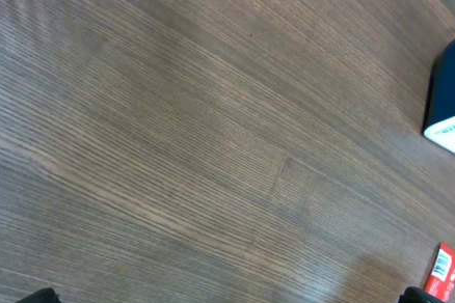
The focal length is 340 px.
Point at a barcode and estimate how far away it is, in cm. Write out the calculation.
Pixel: (444, 259)
Opposite edges: (438, 277), (446, 253)
Size in pixels = √((446 − 438)² + (277 − 253)²) = 25 px
Actual size ≈ 2.9 cm
Depth = focal length × actual size ÷ size in pixels = 340 × 2.9 ÷ 25 = 39.4 cm
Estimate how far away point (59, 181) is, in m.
0.208
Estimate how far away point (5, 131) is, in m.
0.197
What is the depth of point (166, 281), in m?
0.235
